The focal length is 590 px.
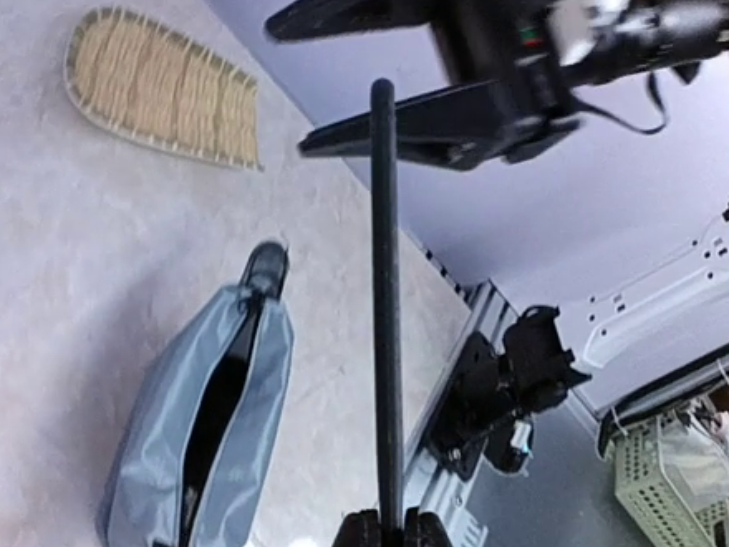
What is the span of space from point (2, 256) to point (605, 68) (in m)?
0.388

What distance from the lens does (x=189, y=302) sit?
45.4 centimetres

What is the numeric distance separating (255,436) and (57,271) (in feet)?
0.635

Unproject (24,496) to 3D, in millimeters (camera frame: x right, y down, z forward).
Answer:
(-205, 136, 295)

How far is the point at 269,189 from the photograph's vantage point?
58.7 cm

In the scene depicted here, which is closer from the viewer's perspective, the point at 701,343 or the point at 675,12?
the point at 675,12

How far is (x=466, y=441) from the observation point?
57.1 cm

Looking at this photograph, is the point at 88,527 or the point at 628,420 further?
the point at 628,420

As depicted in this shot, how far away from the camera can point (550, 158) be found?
2.255 ft

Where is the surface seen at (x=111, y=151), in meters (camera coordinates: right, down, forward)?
(-0.220, -0.103, 0.468)

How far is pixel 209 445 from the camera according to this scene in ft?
1.083

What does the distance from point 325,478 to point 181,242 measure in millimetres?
228

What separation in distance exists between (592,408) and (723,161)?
41.1 cm

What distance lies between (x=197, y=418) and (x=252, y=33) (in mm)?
601

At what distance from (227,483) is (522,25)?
267 mm

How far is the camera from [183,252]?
1.554ft

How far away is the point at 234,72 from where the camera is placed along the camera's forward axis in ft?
1.932

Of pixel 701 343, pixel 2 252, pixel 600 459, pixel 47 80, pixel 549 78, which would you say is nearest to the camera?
pixel 549 78

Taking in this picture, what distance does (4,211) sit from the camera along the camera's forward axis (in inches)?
14.65

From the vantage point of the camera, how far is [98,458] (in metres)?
0.342

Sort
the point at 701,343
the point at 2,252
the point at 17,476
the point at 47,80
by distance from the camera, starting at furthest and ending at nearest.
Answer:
the point at 701,343 > the point at 47,80 > the point at 2,252 > the point at 17,476

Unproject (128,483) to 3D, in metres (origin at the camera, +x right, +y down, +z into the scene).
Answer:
(-0.124, 0.110, 0.277)

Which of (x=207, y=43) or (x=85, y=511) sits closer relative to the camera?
(x=85, y=511)
